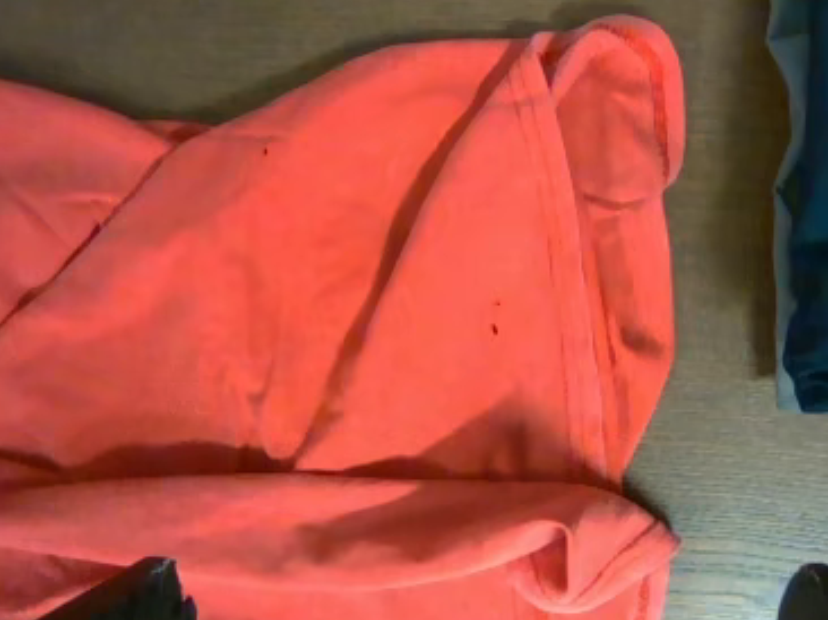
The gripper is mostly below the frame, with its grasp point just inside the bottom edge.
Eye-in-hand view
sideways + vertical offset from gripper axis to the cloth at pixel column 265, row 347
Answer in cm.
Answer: left 9.9 cm / down 7.2 cm
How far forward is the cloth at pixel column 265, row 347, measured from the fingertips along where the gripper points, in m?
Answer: about 0.224 m
